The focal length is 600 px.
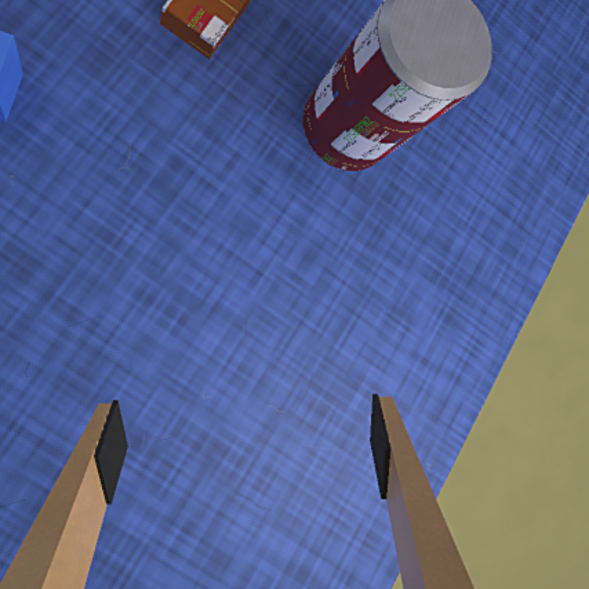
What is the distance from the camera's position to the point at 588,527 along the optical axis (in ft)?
3.888

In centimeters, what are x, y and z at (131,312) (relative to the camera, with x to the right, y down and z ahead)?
(-9.9, 1.1, 35.9)

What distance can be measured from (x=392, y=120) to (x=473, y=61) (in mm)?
50

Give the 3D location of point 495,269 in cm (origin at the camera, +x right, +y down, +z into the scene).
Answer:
(14.7, -1.8, 44.6)

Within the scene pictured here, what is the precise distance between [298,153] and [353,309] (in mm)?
112

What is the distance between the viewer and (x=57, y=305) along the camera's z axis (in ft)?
1.135

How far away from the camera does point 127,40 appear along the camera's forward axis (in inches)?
14.93

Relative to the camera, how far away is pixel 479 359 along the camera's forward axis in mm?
432

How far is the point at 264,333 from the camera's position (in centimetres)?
38.4

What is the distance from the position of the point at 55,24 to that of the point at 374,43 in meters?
0.204

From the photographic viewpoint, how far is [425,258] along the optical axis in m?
0.429

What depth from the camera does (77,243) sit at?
13.93 inches

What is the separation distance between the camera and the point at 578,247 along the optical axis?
126.4 cm
